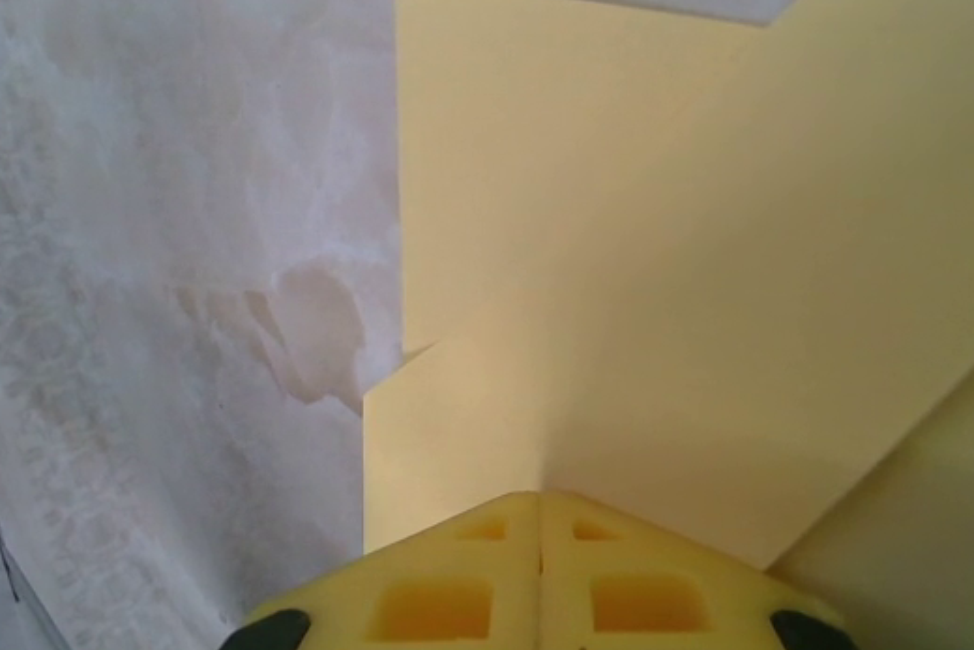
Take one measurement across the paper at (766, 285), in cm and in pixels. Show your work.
True size ≈ 3.2 cm
Edges: (654, 164), (905, 434)
Size in pixels = sqrt((905 - 654)^2 + (434 - 164)^2) = 369 px
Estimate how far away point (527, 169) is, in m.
0.08
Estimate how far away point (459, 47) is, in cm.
8.4
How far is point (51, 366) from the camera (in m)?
0.27
